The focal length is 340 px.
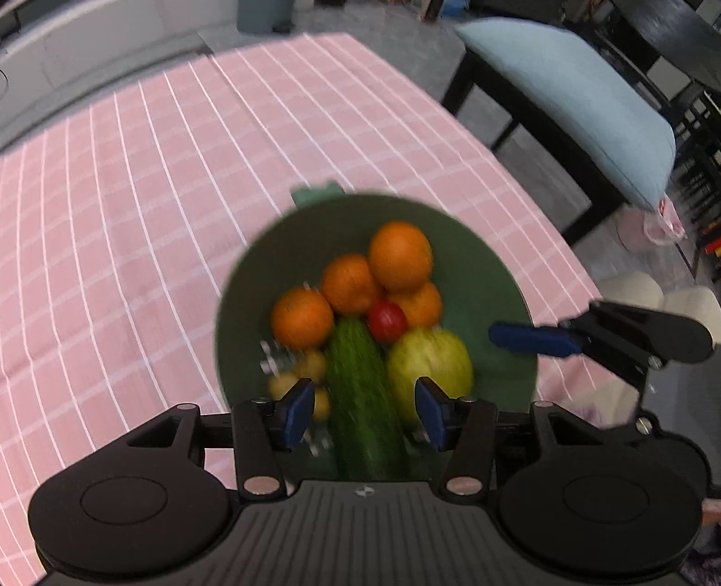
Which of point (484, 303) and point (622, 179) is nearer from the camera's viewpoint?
point (484, 303)

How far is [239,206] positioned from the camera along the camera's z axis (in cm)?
28.9

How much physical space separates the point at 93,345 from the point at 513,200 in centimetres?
45.2

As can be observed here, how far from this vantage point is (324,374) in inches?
8.65

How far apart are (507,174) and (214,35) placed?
1.430 m

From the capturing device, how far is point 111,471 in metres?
0.050

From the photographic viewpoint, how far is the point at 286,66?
15.47 inches

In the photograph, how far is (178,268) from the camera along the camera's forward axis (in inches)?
10.03

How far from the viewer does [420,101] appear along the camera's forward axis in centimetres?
41.2

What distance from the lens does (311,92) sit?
37.5 centimetres

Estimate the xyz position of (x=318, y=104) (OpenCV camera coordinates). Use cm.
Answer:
(-5.0, -22.7, 36.8)

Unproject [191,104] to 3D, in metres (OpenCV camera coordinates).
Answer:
(-0.204, -0.228, 0.333)

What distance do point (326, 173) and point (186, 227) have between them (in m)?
0.143

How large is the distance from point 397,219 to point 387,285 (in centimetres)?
4.7

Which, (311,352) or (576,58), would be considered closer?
(311,352)

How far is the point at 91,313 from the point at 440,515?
0.295 m

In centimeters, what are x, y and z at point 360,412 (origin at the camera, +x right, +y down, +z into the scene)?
(0.0, 6.1, 16.8)

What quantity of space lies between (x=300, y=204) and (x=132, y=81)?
1305 millimetres

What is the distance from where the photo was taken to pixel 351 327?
0.768 ft

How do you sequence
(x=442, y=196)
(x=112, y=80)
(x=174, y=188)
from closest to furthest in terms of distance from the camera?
(x=174, y=188) → (x=442, y=196) → (x=112, y=80)

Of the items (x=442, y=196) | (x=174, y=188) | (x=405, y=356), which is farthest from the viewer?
(x=442, y=196)

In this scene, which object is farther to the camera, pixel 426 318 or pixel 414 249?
pixel 426 318

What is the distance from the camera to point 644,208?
14.50 inches
